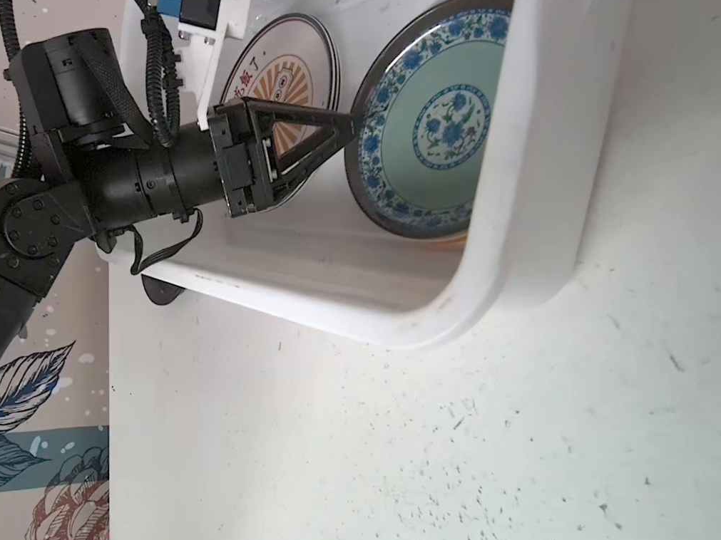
From where this photo was taken, how far away is the surface at (74, 414)? Answer in cm.
72.2 centimeters
what depth is the surface at (208, 81) at
Answer in cm.
32.1 centimeters
is the surface at (314, 516) further away than 60 centimeters from cam
Yes or no?
No
Give me the range from the camera to the surface at (631, 375). Answer in cm.
29.5 centimeters
From where the camera is, is the surface at (449, 480) the more distant one compared to the surface at (707, 86)? Yes or no?
Yes
How long would a straight line from the surface at (297, 412) to the surface at (631, 375) be? Answer in cm.
25.5 centimeters
